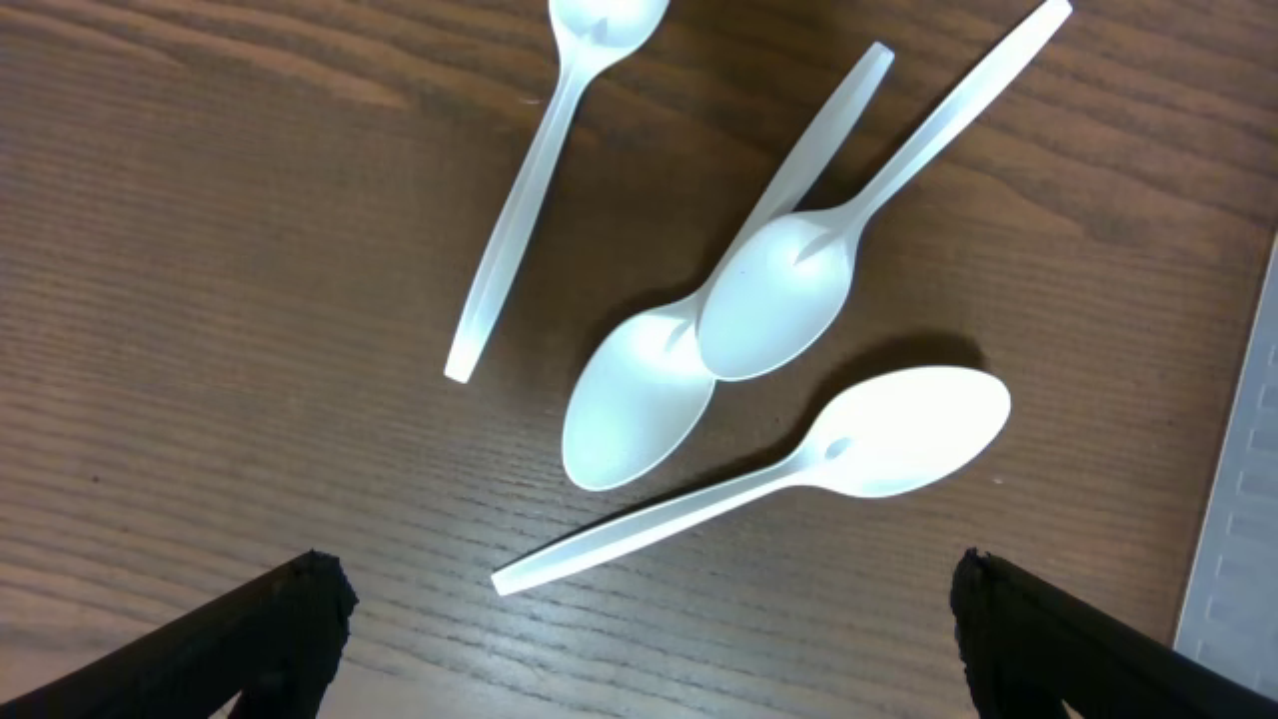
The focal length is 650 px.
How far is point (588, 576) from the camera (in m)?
0.208
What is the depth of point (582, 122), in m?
0.206
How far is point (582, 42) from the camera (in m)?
0.199
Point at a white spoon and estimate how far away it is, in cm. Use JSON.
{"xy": [907, 426], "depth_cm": 19.6}
